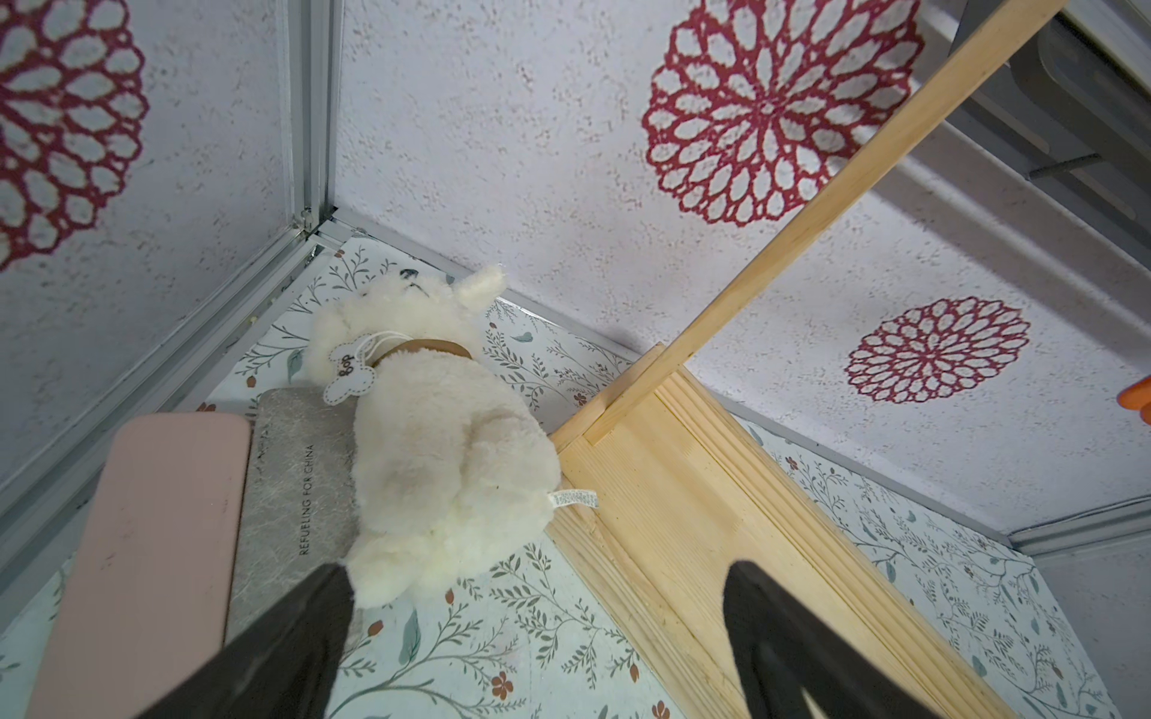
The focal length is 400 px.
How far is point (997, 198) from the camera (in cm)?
36.8
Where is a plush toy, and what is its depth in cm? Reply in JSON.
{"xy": [457, 465], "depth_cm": 21.9}
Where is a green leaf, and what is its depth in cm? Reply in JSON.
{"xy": [409, 647], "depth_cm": 25.9}
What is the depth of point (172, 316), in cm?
34.3
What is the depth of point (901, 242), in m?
0.408
